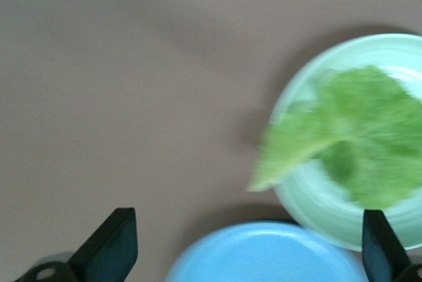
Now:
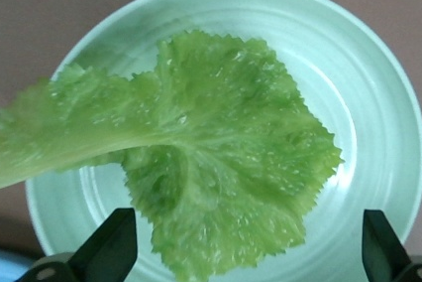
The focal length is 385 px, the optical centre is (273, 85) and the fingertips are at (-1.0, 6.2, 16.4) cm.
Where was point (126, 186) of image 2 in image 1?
[325, 169]
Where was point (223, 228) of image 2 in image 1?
[384, 179]
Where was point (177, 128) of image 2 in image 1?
[344, 130]
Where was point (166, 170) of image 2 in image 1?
[344, 154]
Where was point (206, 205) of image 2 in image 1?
[370, 168]
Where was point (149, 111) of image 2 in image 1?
[327, 125]
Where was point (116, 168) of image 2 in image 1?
[316, 161]
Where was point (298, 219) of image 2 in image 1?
out of view
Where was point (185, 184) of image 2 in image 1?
[356, 159]
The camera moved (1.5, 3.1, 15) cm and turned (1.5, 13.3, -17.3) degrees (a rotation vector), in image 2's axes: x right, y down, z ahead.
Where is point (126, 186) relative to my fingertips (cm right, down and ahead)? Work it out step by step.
Same point in image 1: (325, 169)
Lens distortion: small
Without the rotation = (325, 169) rotated by (-1.5, -13.3, 17.3) degrees = (207, 178)
Shift in x = 207 − 126 = 81 px
Pixels from centre = 207 − 273 = -66 px
Depth = (focal length × move right − pixels from centre × move ahead) ÷ shift = (385 × 1.5 − (-66) × 15) ÷ 81 = (577.5 − (-990)) ÷ 81 = 1567.5 ÷ 81 = 19.4 cm
Right of the camera = (x − centre x) × depth ÷ focal length = (126 − 273) × 19.4 ÷ 385 = -7.4 cm
Down from the camera = (y − centre y) × depth ÷ focal length = (186 − 85) × 19.4 ÷ 385 = 5.1 cm
Offset = (right, down, depth) − fingertips = (-7.4, 5.1, 19.4) − (-1.0, 6.2, 16.4) = (-6.4, -1.1, 3.0) cm
If I closed now, would that point be between the fingertips? no
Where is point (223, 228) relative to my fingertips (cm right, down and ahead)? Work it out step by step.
Same point in image 1: (384, 179)
Lens distortion: small
Without the rotation = (384, 179) rotated by (-1.5, -13.3, 17.3) degrees = (260, 202)
Shift in x = 260 − 223 = 37 px
Pixels from centre = 260 − 273 = -13 px
Depth = (focal length × move right − pixels from centre × move ahead) ÷ shift = (385 × 1.5 − (-13) × 15) ÷ 37 = (577.5 − (-195)) ÷ 37 = 772.5 ÷ 37 = 20.9 cm
Right of the camera = (x − centre x) × depth ÷ focal length = (223 − 273) × 20.9 ÷ 385 = -2.7 cm
Down from the camera = (y − centre y) × depth ÷ focal length = (228 − 85) × 20.9 ÷ 385 = 7.8 cm
Offset = (right, down, depth) − fingertips = (-2.7, 7.8, 20.9) − (-1.0, 6.2, 16.4) = (-1.7, 1.6, 4.5) cm
If I closed now, would that point be between the fingertips? no
